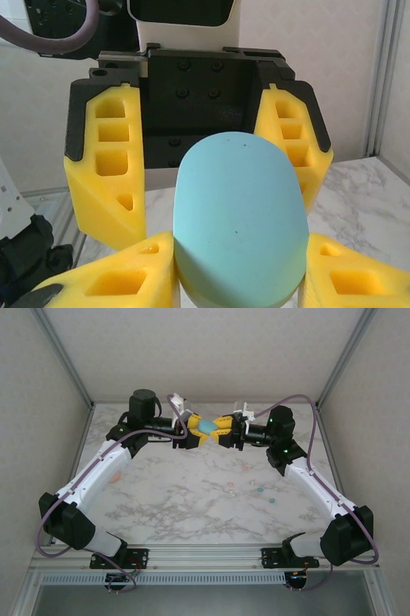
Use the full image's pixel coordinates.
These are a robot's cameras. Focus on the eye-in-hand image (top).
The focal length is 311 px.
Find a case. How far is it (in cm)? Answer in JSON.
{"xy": [241, 217], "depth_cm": 9.0}
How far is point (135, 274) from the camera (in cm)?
7.0
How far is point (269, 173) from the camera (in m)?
0.10
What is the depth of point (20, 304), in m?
0.06
